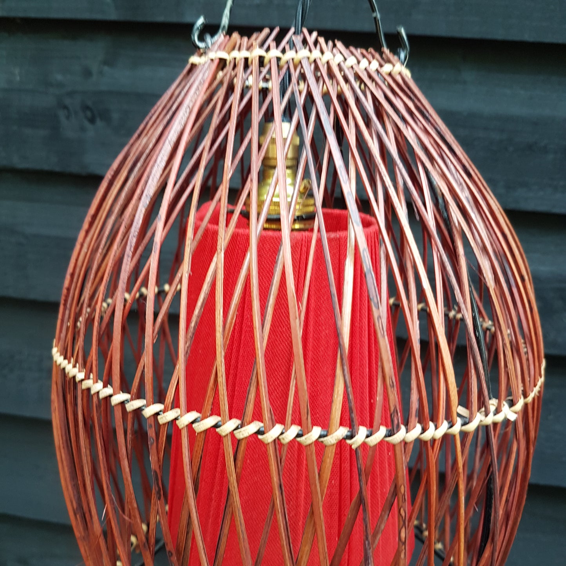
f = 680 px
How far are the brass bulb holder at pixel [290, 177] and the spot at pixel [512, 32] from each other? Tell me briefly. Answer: Straight line: 249mm.
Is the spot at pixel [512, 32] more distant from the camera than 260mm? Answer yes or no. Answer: yes
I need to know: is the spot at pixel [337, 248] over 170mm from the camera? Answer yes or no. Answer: yes
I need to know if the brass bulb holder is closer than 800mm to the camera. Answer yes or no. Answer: yes
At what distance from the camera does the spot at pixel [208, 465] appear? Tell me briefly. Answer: About 355mm.
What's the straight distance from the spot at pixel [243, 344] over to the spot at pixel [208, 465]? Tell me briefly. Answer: Roughly 68mm in a straight line.
